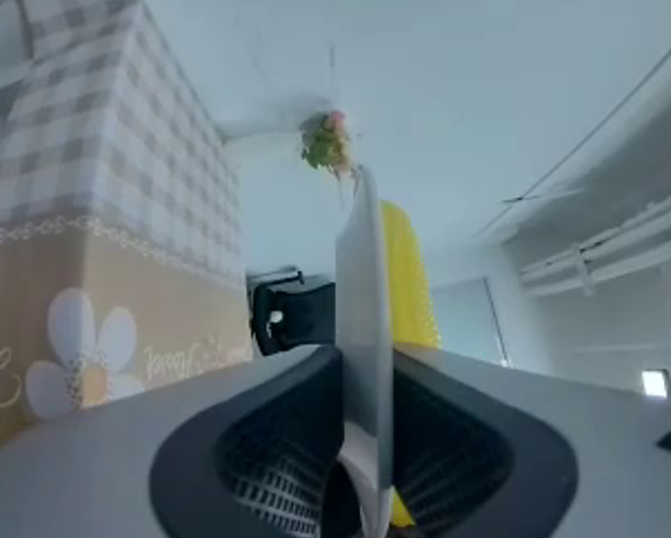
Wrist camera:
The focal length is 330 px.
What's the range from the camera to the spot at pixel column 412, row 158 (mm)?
Its depth is about 1127 mm.
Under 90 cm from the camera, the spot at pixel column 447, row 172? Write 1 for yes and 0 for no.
0
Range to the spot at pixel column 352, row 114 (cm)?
It's about 82.6 cm away.
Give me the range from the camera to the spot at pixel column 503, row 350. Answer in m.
It's roughly 2.869 m from the lens.
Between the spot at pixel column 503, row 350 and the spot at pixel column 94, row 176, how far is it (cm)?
320.8 cm
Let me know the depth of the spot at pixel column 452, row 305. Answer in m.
2.959 m.
